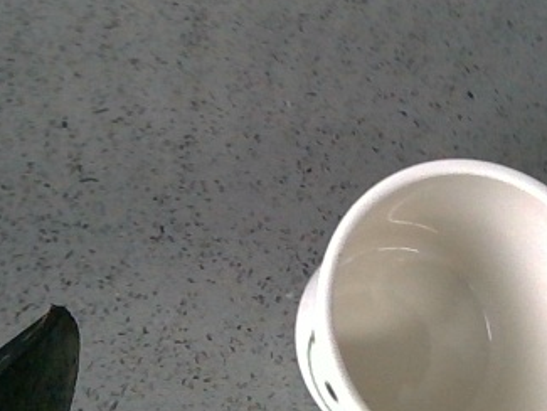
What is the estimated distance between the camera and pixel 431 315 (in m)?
0.270

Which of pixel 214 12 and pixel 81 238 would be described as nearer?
pixel 81 238

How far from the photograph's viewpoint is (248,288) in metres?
0.268

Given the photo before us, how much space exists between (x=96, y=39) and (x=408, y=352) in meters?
0.187

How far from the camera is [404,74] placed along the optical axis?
0.303 m

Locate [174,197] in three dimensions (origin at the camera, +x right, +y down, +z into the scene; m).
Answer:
(-0.040, -0.003, 0.276)

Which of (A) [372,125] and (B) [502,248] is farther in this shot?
(A) [372,125]

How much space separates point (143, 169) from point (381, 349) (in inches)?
4.73

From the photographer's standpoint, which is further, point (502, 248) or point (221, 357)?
point (221, 357)

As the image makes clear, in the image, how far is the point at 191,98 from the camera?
289 mm

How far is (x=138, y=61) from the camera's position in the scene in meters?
0.292

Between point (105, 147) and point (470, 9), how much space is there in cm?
18.2

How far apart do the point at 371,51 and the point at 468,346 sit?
0.136m

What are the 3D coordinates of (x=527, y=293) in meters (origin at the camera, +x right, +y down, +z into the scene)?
(0.090, 0.031, 0.236)

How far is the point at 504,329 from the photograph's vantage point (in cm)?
25.9

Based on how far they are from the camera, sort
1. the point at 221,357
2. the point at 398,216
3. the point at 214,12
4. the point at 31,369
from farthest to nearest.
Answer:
the point at 214,12, the point at 221,357, the point at 398,216, the point at 31,369

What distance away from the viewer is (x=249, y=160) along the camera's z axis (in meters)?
0.284

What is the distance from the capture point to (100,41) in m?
0.293

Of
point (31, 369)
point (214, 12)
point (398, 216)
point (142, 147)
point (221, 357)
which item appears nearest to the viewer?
point (31, 369)

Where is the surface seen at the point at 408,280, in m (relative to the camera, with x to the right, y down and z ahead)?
(0.055, 0.030, 0.272)

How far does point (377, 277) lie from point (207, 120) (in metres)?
0.097

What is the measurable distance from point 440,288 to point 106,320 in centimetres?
13.3

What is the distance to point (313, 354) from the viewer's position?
8.16 inches
